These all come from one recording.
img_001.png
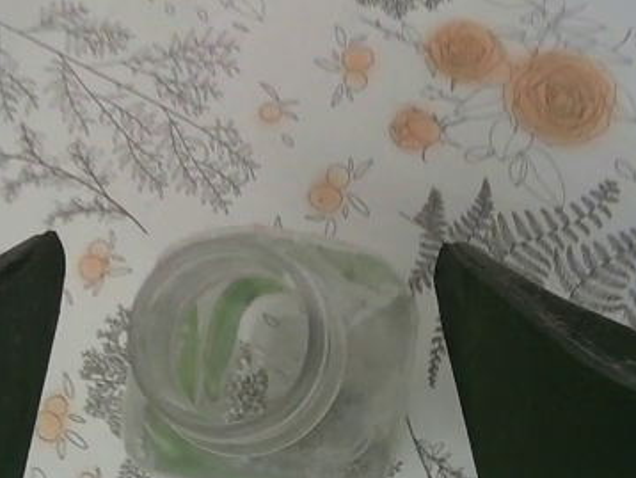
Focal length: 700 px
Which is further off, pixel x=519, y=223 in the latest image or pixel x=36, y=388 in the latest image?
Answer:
The more distant is pixel x=519, y=223 in the latest image.
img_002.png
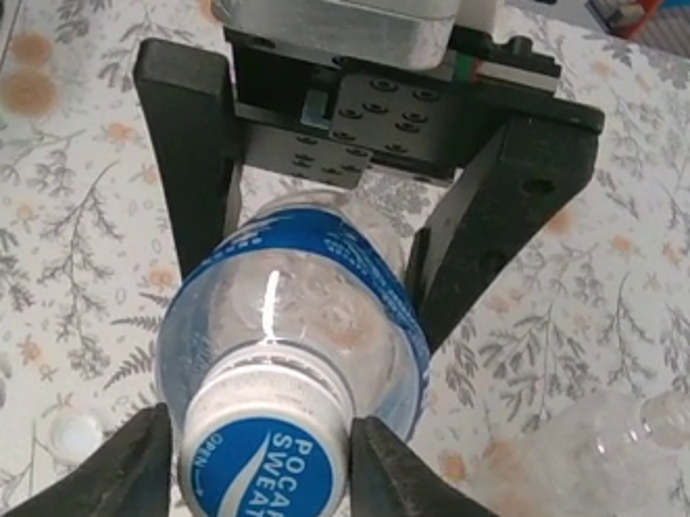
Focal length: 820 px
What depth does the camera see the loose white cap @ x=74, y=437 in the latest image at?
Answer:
Close to 45.3 centimeters.
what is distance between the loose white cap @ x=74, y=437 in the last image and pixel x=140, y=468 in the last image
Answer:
Looks like 37.2 centimeters.
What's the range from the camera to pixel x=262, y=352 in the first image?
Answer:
Somewhere near 25.8 centimeters.
